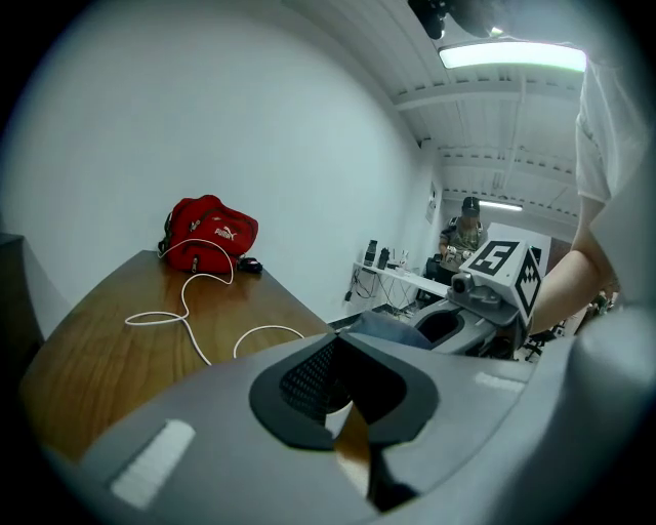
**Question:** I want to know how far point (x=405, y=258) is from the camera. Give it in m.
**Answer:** 1.317 metres.

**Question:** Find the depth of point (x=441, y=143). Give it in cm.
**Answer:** 196.1 centimetres.

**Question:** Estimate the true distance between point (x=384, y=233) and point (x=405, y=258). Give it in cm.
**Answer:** 58.8 centimetres.

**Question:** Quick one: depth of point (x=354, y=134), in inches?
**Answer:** 43.9 inches.

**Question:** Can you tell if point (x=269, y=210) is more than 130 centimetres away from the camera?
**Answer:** Nope.

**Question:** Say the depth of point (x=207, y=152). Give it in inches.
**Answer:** 21.5 inches.

